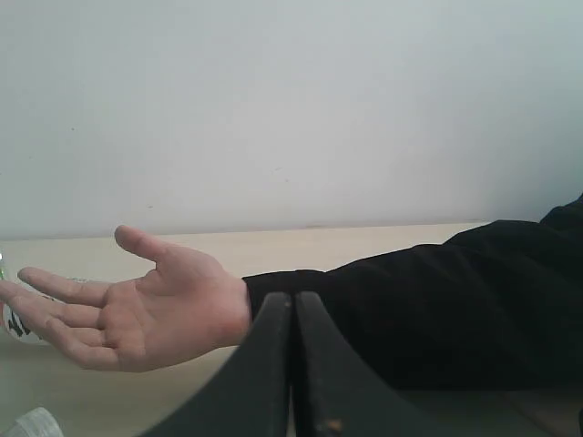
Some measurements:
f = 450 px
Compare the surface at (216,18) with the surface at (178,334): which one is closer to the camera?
It's the surface at (178,334).
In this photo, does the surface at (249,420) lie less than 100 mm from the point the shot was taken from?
yep
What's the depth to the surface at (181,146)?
The depth is 636 mm.
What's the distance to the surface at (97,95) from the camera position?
Depth: 587 mm.
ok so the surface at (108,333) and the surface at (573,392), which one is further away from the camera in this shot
the surface at (573,392)
